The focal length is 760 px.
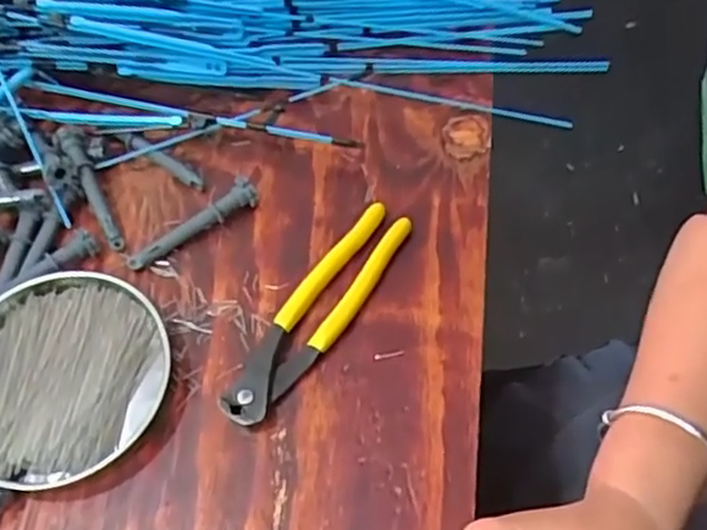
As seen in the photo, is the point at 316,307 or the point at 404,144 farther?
the point at 404,144

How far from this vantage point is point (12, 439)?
416 mm

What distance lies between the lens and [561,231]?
1404 mm

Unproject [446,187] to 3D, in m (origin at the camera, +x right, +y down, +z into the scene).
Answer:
(0.063, -0.052, 0.514)

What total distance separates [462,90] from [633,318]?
2.681 feet

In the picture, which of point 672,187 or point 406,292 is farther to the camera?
point 672,187

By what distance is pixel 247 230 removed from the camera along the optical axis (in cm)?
50.7

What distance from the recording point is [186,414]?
17.47 inches

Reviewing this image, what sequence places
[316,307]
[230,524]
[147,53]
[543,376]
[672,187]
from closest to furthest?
[230,524] → [316,307] → [147,53] → [543,376] → [672,187]

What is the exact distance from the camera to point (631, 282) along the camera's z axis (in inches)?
50.44

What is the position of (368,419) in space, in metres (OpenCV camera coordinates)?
(0.008, 0.090, 0.442)

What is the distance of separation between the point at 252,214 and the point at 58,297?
0.14 m

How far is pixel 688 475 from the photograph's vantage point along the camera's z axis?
0.32 m

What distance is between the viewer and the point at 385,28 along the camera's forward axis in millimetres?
581

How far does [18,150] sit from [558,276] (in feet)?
3.23

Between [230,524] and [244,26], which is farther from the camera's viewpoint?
[244,26]

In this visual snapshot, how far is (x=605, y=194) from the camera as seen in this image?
4.626 feet

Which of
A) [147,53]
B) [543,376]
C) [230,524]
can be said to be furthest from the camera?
[543,376]

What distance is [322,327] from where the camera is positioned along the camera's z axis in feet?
1.50

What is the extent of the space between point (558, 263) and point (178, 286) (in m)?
0.97

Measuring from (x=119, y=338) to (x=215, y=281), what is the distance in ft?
0.23

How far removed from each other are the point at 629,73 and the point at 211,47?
137.5cm

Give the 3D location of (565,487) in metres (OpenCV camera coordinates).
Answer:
(0.151, 0.159, 0.546)
